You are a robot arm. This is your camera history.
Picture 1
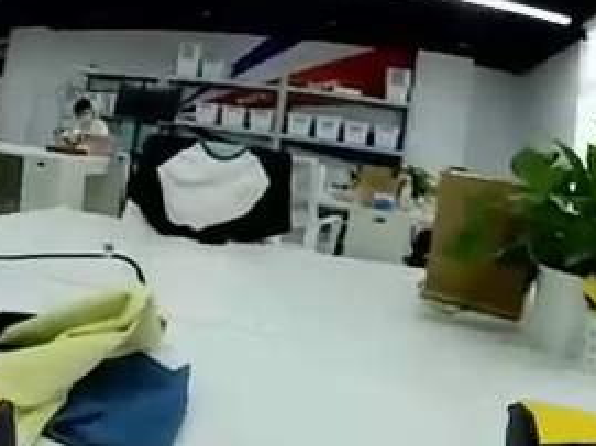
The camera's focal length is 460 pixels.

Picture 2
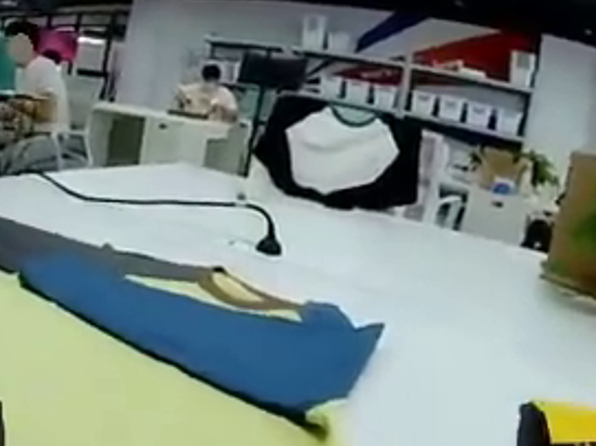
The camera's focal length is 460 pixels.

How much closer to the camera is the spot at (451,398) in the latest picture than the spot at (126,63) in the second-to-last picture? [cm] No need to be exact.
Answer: 510
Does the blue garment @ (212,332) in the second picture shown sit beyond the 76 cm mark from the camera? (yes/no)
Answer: no
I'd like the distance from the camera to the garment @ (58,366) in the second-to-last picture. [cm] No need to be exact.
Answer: 31
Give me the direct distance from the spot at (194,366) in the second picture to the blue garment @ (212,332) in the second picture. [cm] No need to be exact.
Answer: 6
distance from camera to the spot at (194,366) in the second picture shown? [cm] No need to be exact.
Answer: 33
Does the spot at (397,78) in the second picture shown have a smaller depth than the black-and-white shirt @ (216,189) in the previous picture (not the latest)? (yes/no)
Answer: no
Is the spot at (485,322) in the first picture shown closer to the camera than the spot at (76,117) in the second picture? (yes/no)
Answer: yes
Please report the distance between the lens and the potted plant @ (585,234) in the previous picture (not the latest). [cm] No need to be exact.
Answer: 59
